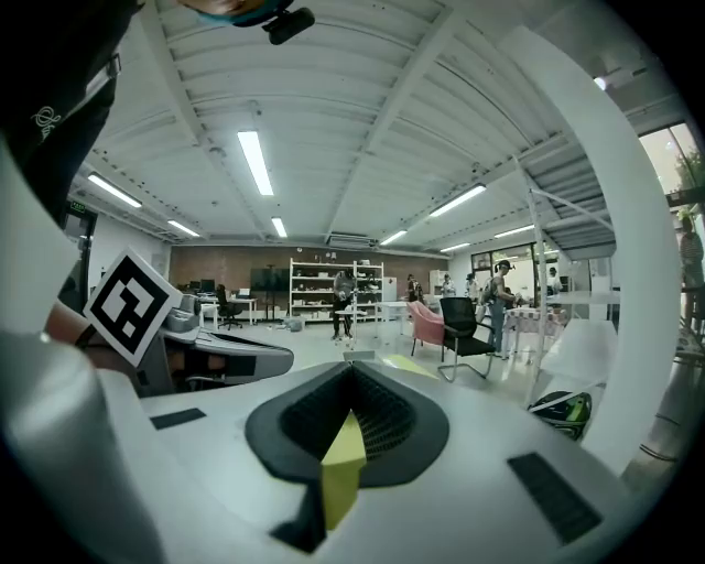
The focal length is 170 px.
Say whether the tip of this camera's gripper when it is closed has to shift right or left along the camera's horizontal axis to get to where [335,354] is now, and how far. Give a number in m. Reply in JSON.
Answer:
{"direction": "left", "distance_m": 0.249}

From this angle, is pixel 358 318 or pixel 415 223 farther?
pixel 358 318

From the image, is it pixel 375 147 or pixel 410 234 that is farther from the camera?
pixel 410 234

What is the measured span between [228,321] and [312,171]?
4263 millimetres

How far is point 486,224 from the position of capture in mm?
3417

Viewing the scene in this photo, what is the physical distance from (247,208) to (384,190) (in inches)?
111.48

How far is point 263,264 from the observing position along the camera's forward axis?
4.821 meters

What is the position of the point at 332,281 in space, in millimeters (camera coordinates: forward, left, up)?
(5018, 571, 49)

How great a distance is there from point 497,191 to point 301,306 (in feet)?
17.165

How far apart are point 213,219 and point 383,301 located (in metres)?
5.474

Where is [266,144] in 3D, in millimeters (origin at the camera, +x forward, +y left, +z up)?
(1594, 1053, 1716)

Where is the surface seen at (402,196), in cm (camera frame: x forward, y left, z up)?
(287.1, -96.8, 162.6)

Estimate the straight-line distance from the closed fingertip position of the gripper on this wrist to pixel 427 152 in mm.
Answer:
2590

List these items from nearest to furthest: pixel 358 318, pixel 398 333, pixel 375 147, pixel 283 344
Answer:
pixel 375 147 < pixel 283 344 < pixel 398 333 < pixel 358 318

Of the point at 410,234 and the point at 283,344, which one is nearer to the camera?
the point at 283,344

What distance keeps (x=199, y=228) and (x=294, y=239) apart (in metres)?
2.955

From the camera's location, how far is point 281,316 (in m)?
4.840

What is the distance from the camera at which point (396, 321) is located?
5143 mm

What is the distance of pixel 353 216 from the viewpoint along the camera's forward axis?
3.857m

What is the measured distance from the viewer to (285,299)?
490.5 cm

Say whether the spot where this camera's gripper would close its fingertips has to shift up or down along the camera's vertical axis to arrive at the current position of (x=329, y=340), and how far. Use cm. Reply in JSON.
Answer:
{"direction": "down", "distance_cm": 111.9}

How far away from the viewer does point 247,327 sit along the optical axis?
3.960 m

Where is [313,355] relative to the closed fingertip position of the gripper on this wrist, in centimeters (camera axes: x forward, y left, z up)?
(244.0, 59.9, -111.1)

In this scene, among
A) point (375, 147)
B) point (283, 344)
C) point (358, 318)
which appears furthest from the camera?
point (358, 318)

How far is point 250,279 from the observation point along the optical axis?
15.368ft

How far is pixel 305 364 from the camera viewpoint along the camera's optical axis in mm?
2225

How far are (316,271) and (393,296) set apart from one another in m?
2.610
